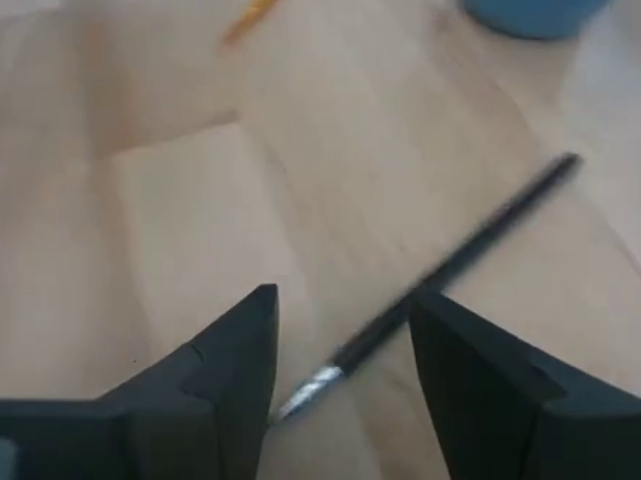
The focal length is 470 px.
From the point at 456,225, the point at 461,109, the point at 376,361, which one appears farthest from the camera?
the point at 461,109

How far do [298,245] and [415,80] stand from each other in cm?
8.0

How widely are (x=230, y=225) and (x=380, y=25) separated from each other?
10.6cm

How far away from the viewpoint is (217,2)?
0.183m

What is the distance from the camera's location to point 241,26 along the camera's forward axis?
17.7 cm

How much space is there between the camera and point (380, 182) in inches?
5.69

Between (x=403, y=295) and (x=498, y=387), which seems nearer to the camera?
(x=498, y=387)

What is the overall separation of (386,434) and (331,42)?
0.138 m

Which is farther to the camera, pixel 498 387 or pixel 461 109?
pixel 461 109

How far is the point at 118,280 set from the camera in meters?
0.123

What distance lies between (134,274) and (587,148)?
14.9 cm

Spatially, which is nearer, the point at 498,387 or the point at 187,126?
the point at 498,387

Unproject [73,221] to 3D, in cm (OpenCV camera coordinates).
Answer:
(-7.1, -0.5, 13.1)

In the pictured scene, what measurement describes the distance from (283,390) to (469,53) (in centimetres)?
14.1

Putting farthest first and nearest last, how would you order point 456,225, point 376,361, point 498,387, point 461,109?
point 461,109, point 456,225, point 376,361, point 498,387

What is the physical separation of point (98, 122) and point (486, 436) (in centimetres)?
14.3

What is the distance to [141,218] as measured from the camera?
5.24 inches

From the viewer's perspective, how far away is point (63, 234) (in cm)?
12.9

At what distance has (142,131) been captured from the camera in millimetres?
149

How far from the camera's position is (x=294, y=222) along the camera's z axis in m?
0.135

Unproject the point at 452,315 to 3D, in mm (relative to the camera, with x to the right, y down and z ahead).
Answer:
(25, 14, 89)

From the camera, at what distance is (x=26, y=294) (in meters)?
0.120

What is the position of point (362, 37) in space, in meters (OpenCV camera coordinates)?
(0.016, -0.078, 0.178)
